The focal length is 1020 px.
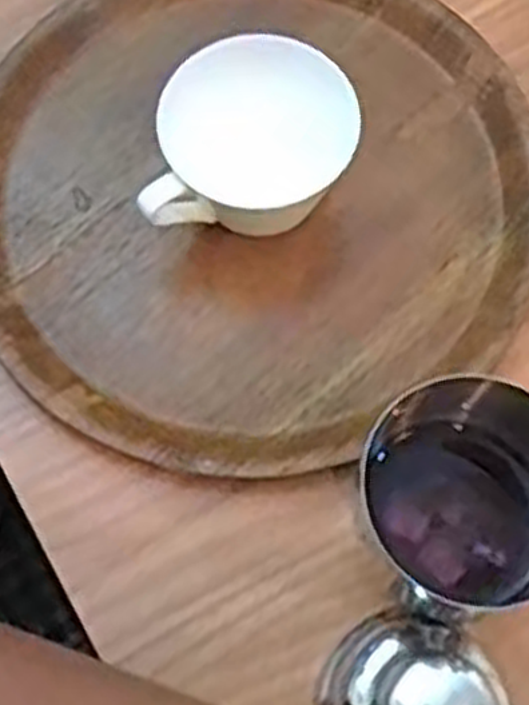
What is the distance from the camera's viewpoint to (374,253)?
0.50 m

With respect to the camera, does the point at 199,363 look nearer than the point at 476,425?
No

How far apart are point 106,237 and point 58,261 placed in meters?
0.03

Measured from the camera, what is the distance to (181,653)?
452mm

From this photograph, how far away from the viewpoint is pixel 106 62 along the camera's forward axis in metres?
0.53

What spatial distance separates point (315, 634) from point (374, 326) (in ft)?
0.46

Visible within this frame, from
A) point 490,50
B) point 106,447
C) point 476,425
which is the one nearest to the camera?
point 476,425

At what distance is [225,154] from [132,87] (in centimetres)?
11.1

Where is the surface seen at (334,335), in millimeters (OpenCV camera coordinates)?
(33, -8, 488)

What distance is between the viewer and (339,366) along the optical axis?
48.4 centimetres

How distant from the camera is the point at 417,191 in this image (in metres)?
0.51

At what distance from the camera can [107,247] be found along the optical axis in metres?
0.50

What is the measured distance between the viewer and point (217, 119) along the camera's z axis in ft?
1.46

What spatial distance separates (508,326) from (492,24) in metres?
0.18

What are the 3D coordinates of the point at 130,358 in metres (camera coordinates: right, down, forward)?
(-0.064, 0.002, 0.487)

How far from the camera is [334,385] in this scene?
483 mm

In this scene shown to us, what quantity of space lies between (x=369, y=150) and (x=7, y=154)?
18.6 centimetres

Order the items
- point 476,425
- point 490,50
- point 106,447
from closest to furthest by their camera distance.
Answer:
point 476,425, point 106,447, point 490,50

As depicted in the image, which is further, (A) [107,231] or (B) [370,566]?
(A) [107,231]

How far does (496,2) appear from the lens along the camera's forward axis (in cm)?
55.8

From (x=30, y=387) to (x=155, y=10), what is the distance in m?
0.22

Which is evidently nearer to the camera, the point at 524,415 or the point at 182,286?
the point at 524,415

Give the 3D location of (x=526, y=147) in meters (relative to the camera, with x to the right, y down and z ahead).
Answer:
(0.134, -0.105, 0.511)
